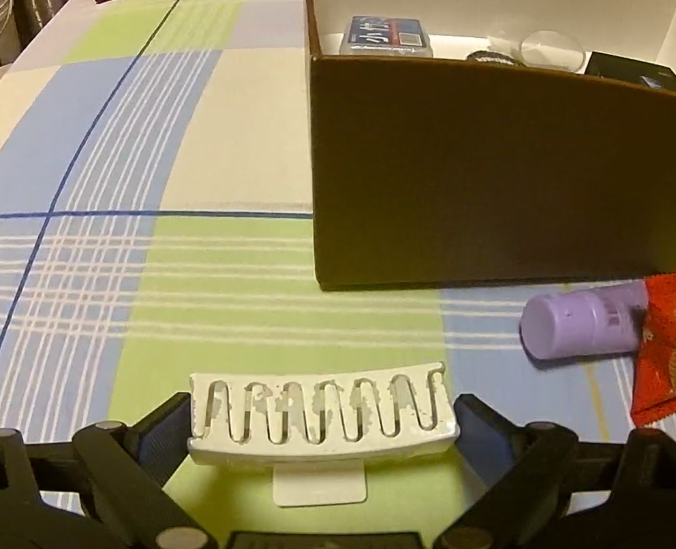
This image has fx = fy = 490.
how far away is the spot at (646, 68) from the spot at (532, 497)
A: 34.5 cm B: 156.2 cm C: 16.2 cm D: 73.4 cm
A: 34.5 cm
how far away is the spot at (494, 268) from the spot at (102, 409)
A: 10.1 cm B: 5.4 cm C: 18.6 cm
C: 18.6 cm
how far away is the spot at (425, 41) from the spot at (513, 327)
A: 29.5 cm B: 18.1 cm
B: 18.1 cm
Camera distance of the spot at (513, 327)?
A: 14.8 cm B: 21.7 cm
B: 21.7 cm
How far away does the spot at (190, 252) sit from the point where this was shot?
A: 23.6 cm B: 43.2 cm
A: 23.6 cm
